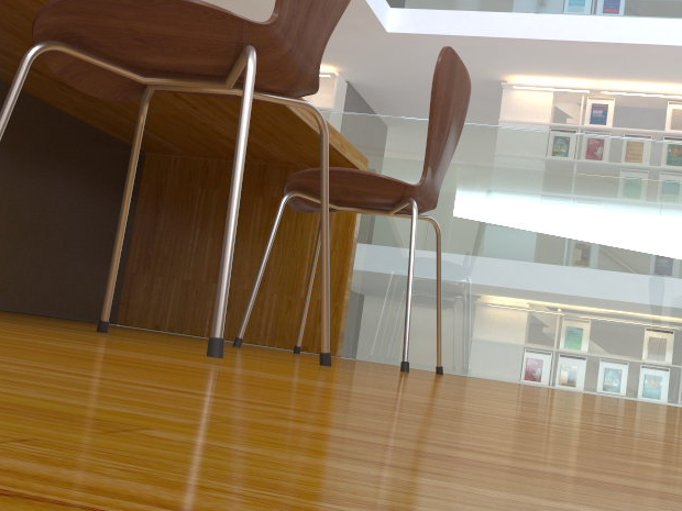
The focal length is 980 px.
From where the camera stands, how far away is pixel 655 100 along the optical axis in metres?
8.90

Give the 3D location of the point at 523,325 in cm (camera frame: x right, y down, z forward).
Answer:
(54, 21, 290)

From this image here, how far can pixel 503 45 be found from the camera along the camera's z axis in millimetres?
8228

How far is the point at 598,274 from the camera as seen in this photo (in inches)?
113

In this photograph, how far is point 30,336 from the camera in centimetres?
83

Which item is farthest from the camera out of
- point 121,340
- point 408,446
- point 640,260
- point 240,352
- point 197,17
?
point 640,260

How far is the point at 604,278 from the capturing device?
9.42ft

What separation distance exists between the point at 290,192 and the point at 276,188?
34.6 inches

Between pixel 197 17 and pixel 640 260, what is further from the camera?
pixel 640 260

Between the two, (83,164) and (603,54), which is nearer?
(83,164)

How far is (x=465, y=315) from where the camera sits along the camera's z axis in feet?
9.62

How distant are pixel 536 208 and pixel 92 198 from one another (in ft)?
4.32

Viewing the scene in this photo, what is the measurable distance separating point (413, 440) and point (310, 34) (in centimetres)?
101

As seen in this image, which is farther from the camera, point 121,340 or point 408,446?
point 121,340

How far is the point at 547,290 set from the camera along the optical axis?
2.90 meters

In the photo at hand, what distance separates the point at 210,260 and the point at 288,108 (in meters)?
0.89

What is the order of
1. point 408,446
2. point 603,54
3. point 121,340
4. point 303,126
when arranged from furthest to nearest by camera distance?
point 603,54 > point 303,126 > point 121,340 > point 408,446

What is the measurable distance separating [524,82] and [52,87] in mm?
7333

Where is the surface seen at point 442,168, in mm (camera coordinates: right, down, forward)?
(233, -199, 2225)

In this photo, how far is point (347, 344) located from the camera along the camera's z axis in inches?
118

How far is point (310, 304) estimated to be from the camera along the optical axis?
2915mm

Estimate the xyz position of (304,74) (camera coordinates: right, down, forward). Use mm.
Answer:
(-50, -244, 1305)

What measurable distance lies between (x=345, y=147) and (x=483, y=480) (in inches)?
98.9
